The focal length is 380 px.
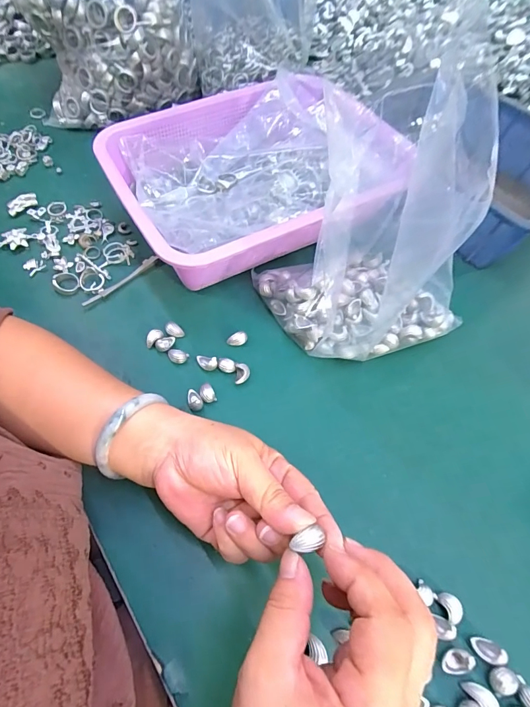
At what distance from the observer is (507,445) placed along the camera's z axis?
0.380 meters

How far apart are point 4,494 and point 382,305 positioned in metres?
0.344

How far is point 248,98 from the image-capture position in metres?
0.454

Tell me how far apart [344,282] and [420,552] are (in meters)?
0.231

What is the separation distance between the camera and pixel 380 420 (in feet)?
1.212

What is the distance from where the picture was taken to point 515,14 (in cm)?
69.8

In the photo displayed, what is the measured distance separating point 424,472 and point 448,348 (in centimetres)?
12.8

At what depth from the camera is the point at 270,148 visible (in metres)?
0.446

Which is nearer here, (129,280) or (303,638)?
(303,638)

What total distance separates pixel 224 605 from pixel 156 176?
421mm

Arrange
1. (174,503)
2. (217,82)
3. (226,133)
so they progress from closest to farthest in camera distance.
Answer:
1. (174,503)
2. (226,133)
3. (217,82)

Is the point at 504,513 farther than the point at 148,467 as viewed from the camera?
Yes

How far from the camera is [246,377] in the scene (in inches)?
13.91

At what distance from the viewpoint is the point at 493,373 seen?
41.3cm

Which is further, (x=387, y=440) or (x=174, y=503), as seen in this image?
(x=387, y=440)

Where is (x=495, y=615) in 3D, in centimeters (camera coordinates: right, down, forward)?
(15.0, 18.1, 30.6)

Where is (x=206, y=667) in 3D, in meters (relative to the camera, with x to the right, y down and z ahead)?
(-0.044, 0.206, 0.252)

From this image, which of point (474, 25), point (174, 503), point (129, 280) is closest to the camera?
point (174, 503)

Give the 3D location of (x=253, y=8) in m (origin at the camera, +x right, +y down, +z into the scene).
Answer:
(-0.027, -0.462, 0.515)

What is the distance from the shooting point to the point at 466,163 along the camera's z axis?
0.578m

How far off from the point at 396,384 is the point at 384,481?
0.304 ft

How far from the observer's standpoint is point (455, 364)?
0.409m

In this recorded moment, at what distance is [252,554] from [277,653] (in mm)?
57
